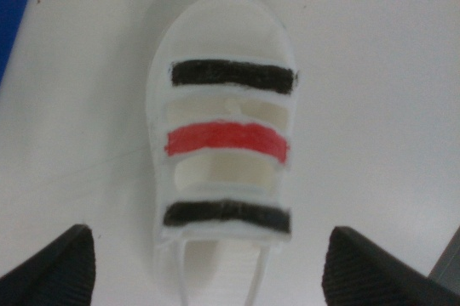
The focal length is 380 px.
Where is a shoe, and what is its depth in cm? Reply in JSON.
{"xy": [224, 127], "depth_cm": 12.3}
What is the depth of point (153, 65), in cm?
14.5
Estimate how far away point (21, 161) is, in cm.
15.6
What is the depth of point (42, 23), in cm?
14.4
